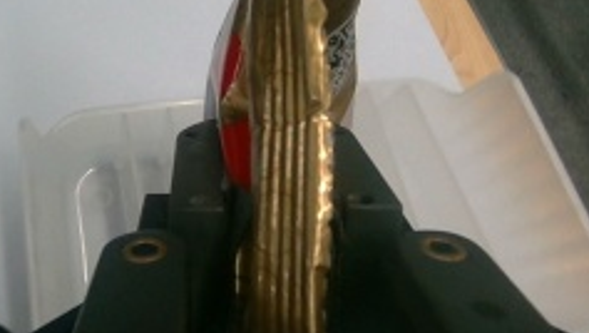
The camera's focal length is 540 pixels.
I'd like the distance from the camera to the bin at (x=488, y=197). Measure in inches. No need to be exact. 12
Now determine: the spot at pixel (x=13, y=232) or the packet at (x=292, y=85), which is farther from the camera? spot at pixel (x=13, y=232)
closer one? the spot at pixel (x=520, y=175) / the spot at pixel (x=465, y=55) spot at pixel (x=520, y=175)
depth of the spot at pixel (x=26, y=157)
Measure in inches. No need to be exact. 11
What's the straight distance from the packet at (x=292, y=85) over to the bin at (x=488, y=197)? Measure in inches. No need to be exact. 10
